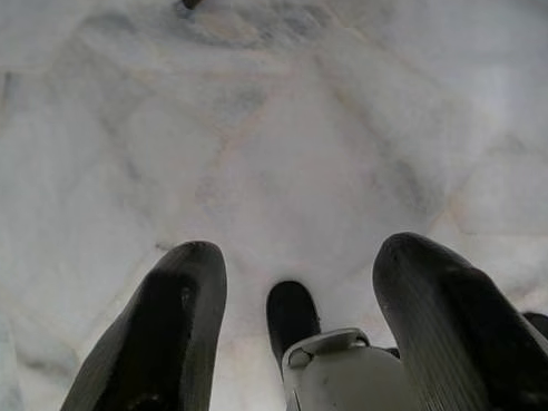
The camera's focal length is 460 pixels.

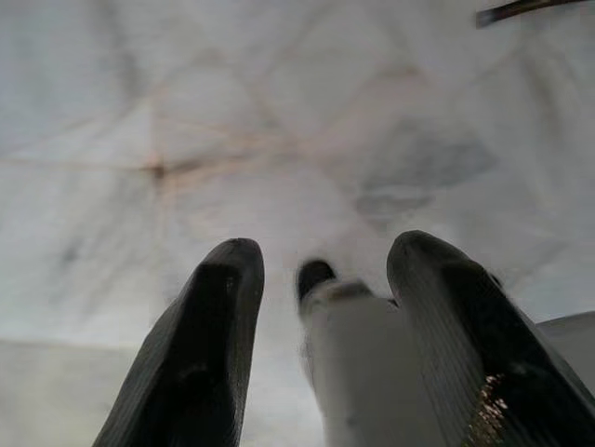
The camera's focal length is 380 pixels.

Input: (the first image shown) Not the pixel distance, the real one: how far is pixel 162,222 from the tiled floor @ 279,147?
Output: approx. 21.0 centimeters
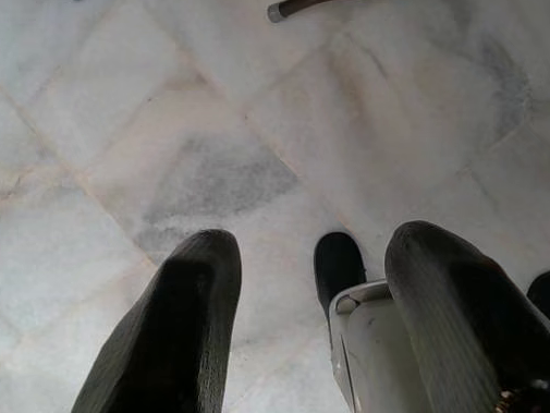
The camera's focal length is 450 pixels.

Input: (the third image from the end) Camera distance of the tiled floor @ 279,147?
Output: approx. 69.3 centimeters
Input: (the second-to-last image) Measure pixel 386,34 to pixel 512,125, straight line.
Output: approx. 31.7 centimeters
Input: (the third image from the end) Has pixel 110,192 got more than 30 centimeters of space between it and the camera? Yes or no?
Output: yes
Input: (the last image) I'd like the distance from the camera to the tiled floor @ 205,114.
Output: approx. 69.6 centimeters
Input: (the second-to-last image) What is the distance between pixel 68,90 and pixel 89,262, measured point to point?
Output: approx. 37.0 centimeters
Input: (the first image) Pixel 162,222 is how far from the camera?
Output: approx. 68.4 centimeters
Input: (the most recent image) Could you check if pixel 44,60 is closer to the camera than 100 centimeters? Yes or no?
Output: yes
